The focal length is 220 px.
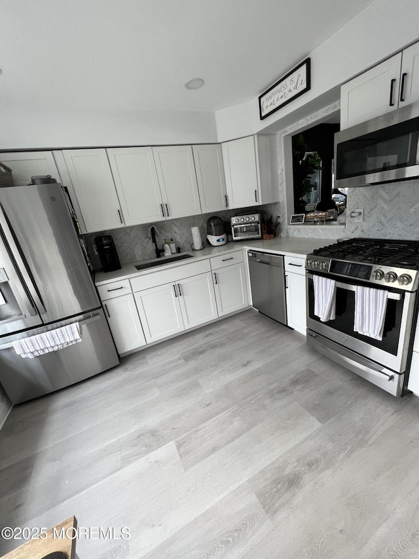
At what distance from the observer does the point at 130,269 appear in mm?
2559

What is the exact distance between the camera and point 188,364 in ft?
7.43

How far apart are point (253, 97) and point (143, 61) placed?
1.35 metres

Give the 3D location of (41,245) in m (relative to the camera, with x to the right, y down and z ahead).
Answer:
(-1.38, -0.28, 1.80)

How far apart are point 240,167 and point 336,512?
311 cm

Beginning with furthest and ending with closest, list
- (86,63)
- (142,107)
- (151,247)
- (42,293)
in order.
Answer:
(151,247) → (142,107) → (42,293) → (86,63)

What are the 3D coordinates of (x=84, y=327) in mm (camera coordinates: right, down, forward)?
(-1196, 458, 2104)

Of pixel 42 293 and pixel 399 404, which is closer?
pixel 399 404

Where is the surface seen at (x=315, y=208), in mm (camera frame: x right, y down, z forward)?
(1545, -1027, 3186)

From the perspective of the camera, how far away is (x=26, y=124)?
201 centimetres

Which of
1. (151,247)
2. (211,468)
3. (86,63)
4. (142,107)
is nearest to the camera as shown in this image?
(211,468)

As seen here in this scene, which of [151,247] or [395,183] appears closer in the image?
[395,183]

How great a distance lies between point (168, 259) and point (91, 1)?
2.12 meters

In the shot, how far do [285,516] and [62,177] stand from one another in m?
3.07

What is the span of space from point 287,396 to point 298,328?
32.4 inches

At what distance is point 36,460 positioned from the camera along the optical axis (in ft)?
5.07

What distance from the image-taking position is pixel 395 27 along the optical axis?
1.33m

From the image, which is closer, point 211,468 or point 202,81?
point 211,468

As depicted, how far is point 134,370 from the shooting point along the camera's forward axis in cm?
230

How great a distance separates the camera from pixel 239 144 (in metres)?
2.73

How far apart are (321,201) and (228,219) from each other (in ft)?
4.72

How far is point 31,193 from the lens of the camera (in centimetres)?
171

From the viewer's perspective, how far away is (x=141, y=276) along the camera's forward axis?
92.4 inches
